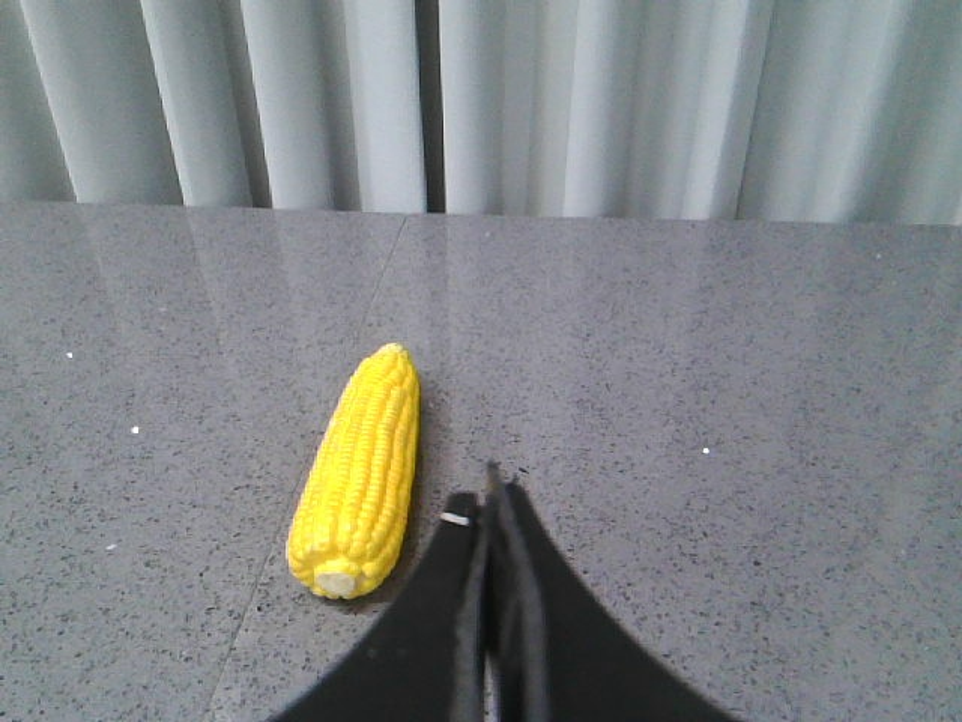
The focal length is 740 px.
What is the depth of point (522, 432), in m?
0.444
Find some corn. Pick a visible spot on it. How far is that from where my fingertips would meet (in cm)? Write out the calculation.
Where the fingertips would meet: pixel (495, 546), depth ~ 11.7 cm
Corn: pixel (349, 522), depth ~ 32.4 cm
Ahead = object depth - fingertip depth = 32.4 - 11.7 = 20.7 cm
Right of the fingertips ~ -5.8 cm
Down from the fingertips ~ 4.6 cm
Total distance = sqrt(ahead**2 + right**2 + down**2) = sqrt(20.7**2 + (-5.8)**2 + 4.6**2) = 22.0 cm
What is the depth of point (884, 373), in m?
0.493
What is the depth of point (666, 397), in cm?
47.2
